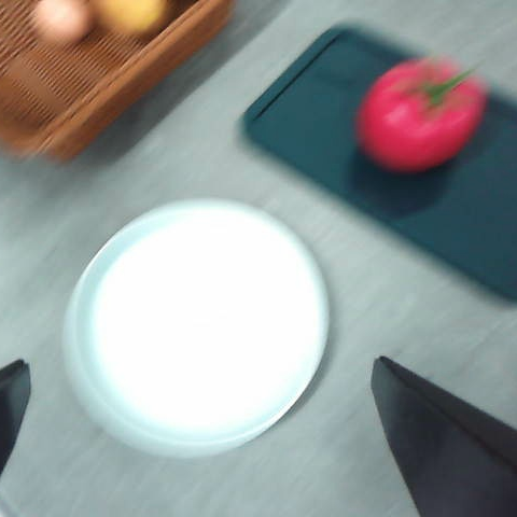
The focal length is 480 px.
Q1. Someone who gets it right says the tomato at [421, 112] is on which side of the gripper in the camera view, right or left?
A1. right

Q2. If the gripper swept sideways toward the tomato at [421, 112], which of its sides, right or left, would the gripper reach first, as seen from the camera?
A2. left

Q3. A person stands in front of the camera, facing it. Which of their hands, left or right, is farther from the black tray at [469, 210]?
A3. right

